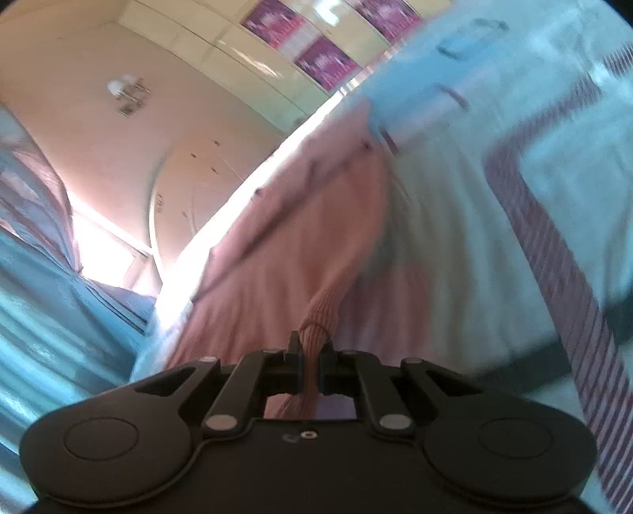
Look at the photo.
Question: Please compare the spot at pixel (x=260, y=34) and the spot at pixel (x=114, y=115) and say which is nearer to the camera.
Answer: The spot at pixel (x=114, y=115).

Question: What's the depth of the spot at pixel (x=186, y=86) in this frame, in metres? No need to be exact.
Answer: 2.0 m.

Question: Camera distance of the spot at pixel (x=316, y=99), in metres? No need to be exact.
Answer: 2.4 m.

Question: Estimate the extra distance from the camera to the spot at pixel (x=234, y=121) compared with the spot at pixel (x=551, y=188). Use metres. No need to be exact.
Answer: 2.1 m.

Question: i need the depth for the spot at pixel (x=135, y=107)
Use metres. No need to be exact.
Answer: 1.6 m.

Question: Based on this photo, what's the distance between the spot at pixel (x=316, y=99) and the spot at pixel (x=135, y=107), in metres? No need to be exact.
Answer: 1.6 m.

